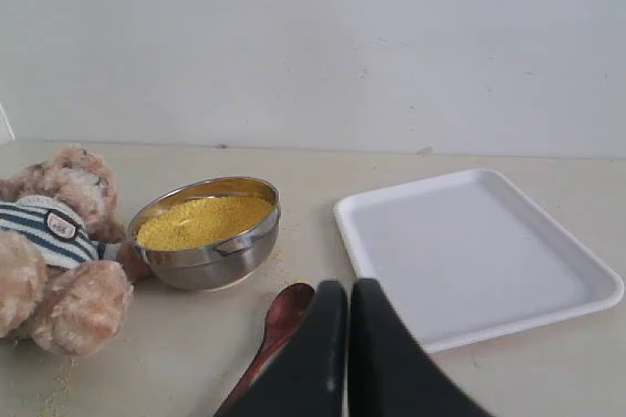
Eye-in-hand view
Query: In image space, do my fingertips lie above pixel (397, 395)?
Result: Yes.
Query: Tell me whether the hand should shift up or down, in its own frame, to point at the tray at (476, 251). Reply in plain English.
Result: To aim directly at the tray at (476, 251), the end effector must shift, in its own frame, down.
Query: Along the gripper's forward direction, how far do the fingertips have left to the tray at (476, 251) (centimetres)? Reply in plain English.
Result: The forward offset of the tray at (476, 251) from the gripper's fingertips along the gripper's pointing direction is 34.7 centimetres.
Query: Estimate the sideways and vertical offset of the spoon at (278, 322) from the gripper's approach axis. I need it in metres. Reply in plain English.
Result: The in-plane displacement from the gripper axis to the spoon at (278, 322) amounts to 0.057 metres left and 0.200 metres down.
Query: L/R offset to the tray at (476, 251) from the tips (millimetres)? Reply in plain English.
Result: Laterally, the tray at (476, 251) lies away from the gripper tips by 120 millimetres right.
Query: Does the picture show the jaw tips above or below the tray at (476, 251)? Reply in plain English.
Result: The jaw tips appear below the tray at (476, 251) in the picture.
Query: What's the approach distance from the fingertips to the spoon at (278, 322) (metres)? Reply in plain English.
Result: Measured along the approach axis, the fingertips are short of the spoon at (278, 322) by 0.277 metres.
